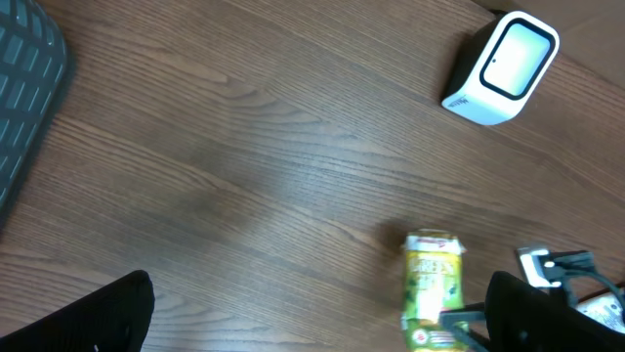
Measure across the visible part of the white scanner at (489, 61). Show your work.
Real span ≈ 10.4 cm
Opposite edges: (465, 47), (533, 89)
Apparent span = √((533 - 465)² + (89 - 47)²) = 80 px
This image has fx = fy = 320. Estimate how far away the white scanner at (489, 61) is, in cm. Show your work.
Distance from the camera = focal length · real span / apparent span = 320 · 10.4 / 80 = 41.6 cm
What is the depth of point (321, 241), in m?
0.431
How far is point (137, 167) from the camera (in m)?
0.386
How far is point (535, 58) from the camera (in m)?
0.392
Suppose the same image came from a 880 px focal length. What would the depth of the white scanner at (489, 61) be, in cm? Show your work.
Distance from the camera = focal length · real span / apparent span = 880 · 10.4 / 80 = 114.4 cm
